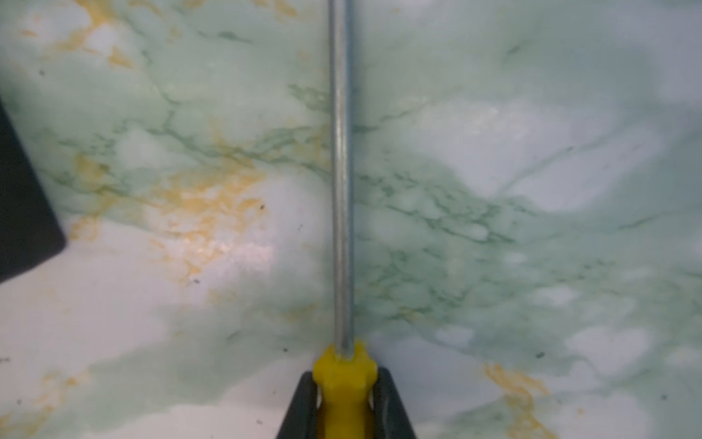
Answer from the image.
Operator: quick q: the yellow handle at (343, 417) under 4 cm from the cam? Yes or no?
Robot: No.
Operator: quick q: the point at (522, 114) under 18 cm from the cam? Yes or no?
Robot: Yes.
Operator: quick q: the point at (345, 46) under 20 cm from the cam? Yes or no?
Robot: Yes.
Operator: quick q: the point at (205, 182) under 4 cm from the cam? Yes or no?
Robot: No.
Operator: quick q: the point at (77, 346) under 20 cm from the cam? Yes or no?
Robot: Yes.
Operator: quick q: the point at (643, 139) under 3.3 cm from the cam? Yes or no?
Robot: No.
